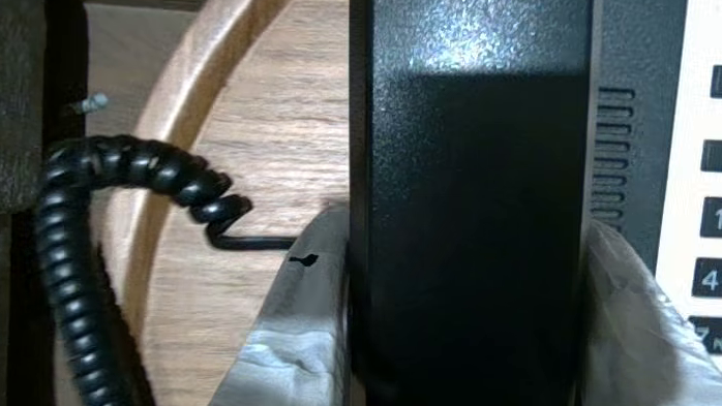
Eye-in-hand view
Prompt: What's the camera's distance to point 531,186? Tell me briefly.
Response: Seen from the camera, point 531,186 lies at a depth of 11.3 cm.

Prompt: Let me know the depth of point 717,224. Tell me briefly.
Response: Along the camera's viewing axis, point 717,224 is 15.7 cm out.

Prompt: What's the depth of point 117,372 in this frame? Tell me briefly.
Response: The z-distance from the camera to point 117,372 is 19.9 cm.

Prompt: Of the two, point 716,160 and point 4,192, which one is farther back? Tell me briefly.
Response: Of the pair point 716,160 and point 4,192, the one farther out is point 4,192.

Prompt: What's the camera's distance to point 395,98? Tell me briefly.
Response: The estimated depth of point 395,98 from the camera is 11.5 cm.

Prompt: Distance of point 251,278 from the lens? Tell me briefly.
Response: The distance from the camera to point 251,278 is 21.8 cm.

